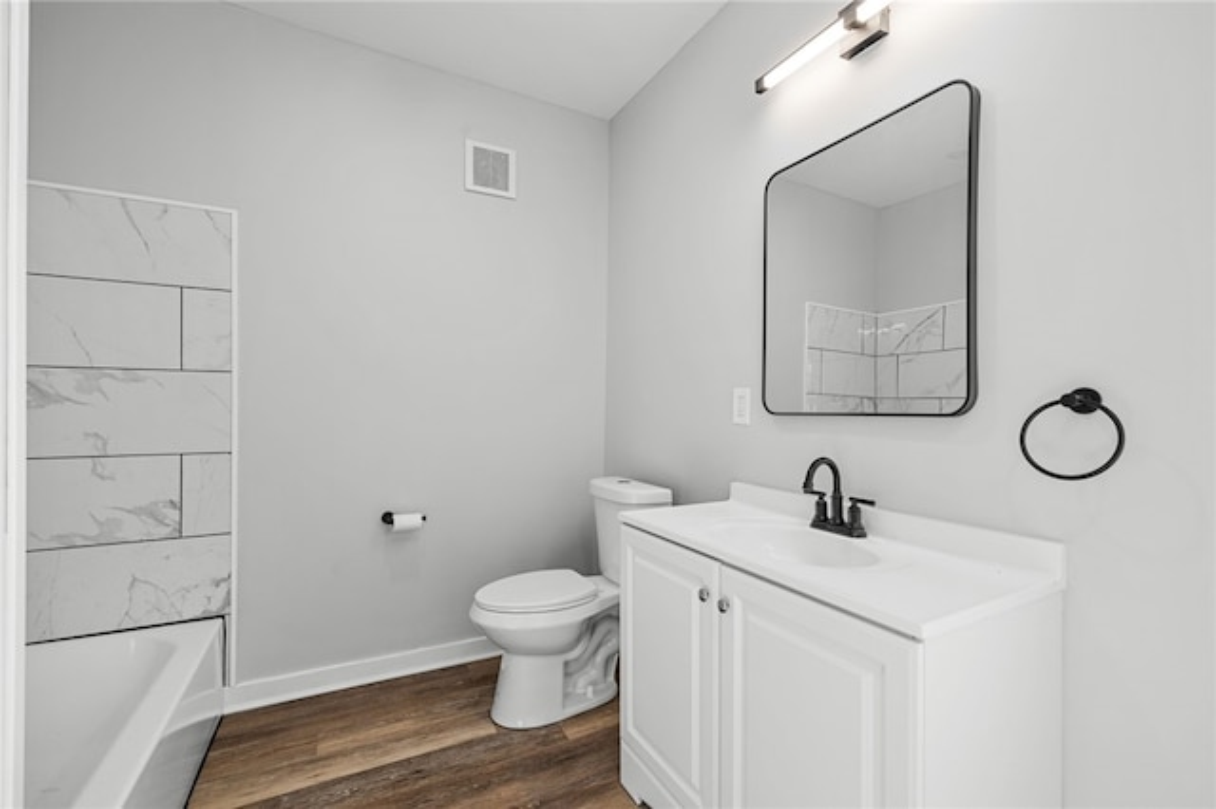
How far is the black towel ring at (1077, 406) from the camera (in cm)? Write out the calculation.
Edges: (1018, 434), (1125, 434)
Real span: about 20.5 cm
Span in the image = 1125 - 1018 = 107 px
Focal length: about 580 px
Depth = focal length * real span / span in the image = 580 * 20.5 / 107 = 111.1 cm
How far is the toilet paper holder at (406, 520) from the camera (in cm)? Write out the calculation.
Edges: (381, 519), (426, 522)
Real span: about 18.3 cm
Span in the image = sqrt((426 - 381)^2 + (522 - 519)^2) = 45 px
Depth = focal length * real span / span in the image = 580 * 18.3 / 45 = 235.9 cm
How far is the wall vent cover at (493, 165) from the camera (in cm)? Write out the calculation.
Edges: (490, 144), (490, 195)
Real span: about 22.4 cm
Span in the image = 195 - 144 = 51 px
Depth = focal length * real span / span in the image = 580 * 22.4 / 51 = 254.7 cm
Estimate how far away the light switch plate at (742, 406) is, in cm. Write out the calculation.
Edges: (741, 387), (741, 425)
Real span: about 13.0 cm
Span in the image = 425 - 387 = 38 px
Depth = focal length * real span / span in the image = 580 * 13.0 / 38 = 198.4 cm
